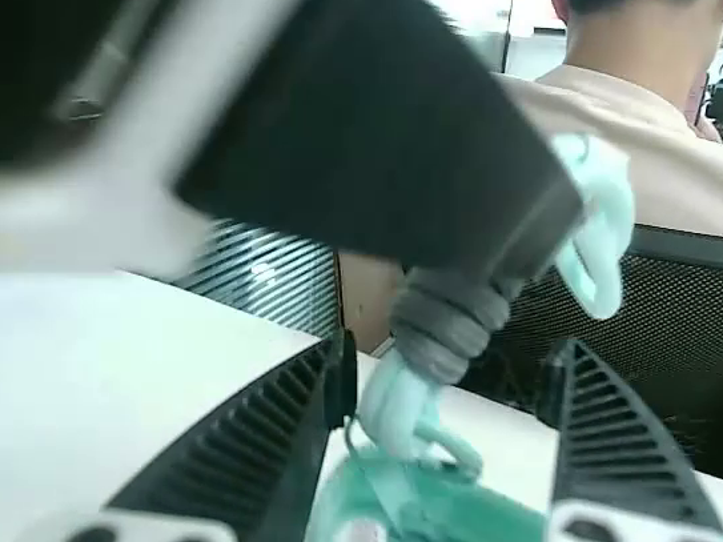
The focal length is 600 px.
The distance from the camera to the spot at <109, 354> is 23.7 in.
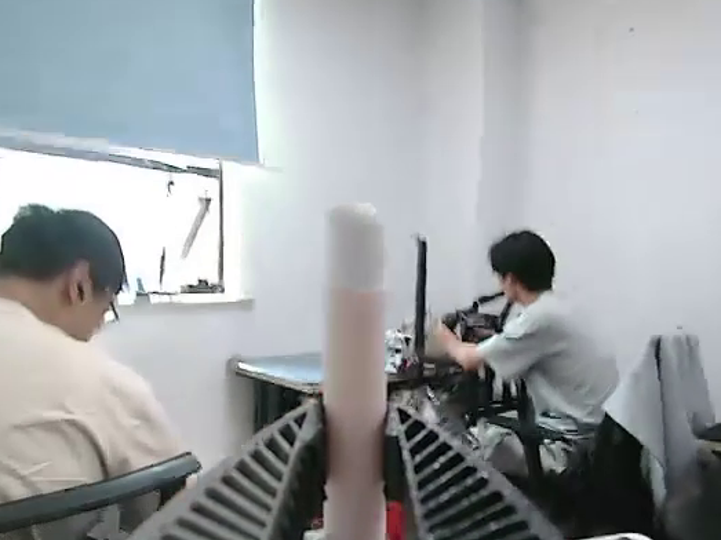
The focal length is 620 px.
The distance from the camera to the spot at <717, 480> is 57.6 in.
